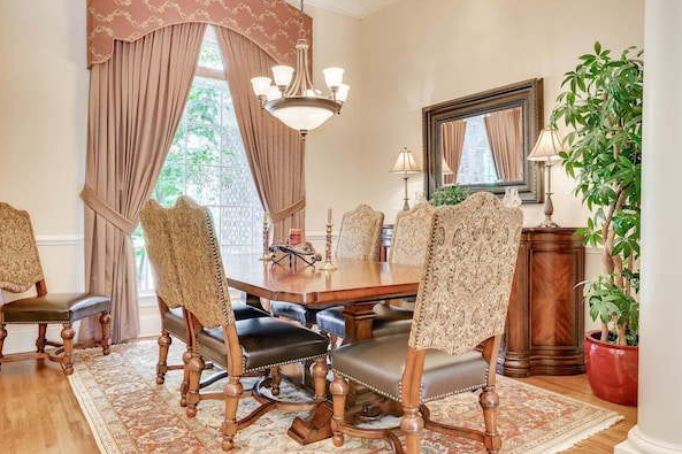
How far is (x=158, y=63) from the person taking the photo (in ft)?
14.6

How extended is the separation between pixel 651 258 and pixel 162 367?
8.79ft

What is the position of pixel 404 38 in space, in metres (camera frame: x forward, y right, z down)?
(5.22, 0.64, -1.90)

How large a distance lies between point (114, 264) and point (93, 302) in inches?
25.9

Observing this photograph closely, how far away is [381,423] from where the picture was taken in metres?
2.50

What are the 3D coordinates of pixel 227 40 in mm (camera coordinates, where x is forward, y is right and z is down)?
(4842, -1062, -1738)

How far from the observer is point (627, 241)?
2.74 meters

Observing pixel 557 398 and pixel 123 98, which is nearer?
pixel 557 398

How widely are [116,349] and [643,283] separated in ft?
11.8

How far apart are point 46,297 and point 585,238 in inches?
141

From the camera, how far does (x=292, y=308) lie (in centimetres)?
343

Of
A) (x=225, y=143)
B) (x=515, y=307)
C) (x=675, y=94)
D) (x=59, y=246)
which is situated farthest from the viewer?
(x=225, y=143)

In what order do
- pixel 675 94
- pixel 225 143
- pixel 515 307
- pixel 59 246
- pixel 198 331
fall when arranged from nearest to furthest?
1. pixel 675 94
2. pixel 198 331
3. pixel 515 307
4. pixel 59 246
5. pixel 225 143

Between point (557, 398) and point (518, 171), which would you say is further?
point (518, 171)

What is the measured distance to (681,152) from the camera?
6.82 ft

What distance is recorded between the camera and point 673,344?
2.10 m

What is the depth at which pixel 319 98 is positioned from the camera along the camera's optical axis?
297 cm

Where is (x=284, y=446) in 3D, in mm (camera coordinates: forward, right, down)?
(2284, -251, 977)

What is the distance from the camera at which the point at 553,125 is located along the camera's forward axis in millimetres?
3240

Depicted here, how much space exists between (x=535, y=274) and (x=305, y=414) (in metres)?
1.82

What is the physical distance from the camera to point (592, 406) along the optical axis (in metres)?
2.81

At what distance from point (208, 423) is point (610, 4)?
3.60 meters

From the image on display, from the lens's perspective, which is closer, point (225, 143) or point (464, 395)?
point (464, 395)
